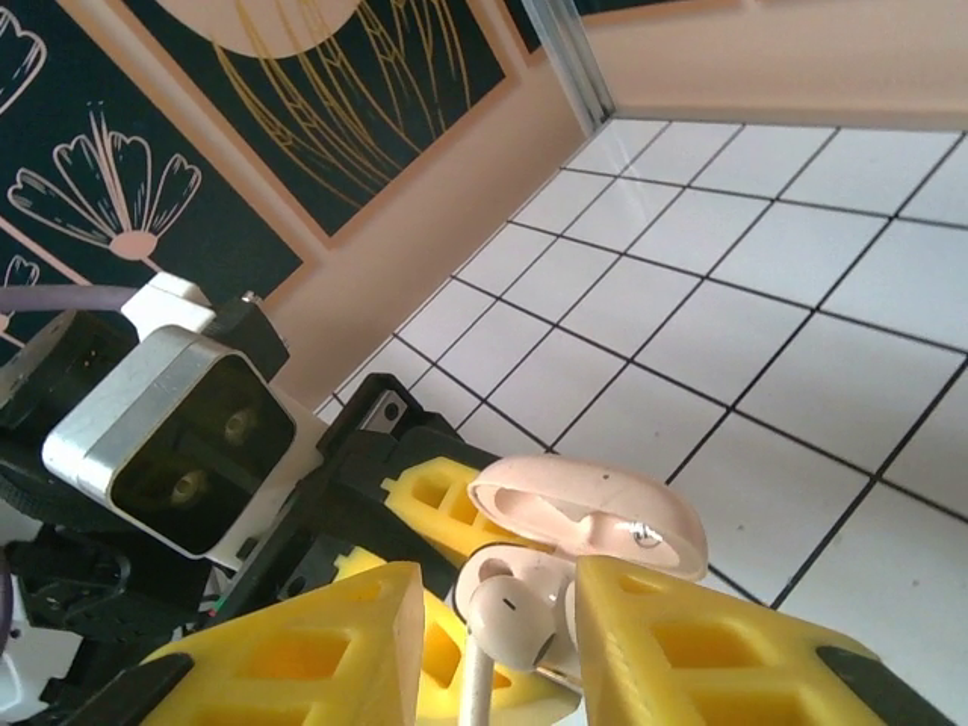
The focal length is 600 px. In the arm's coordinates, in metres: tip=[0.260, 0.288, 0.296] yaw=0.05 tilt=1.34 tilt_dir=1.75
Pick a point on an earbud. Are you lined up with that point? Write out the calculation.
Earbud: pixel (515, 605)
Where the gripper would land if lowered vertically: below the image
Error right in the image ≈ -0.009 m
Error up in the image ≈ 0.011 m
Image right, in the arm's axes = (cos(yaw), sin(yaw)) = (cos(0.05), sin(0.05)) = (0.999, 0.050)
Image up, in the arm's axes = (-sin(yaw), cos(yaw)) = (-0.050, 0.999)
Move = error right · image right + error up · image up = -0.009 · (0.999, 0.050) + 0.011 · (-0.050, 0.999) = (-0.010, 0.011) m
Goal = tip + move = (0.260, 0.288) + (-0.010, 0.011) = (0.250, 0.299) m
Length of the move = √((-0.010)² + 0.011²) = 0.015 m
Lined up (within 0.02 m)? 0.015 < 0.02, so yes
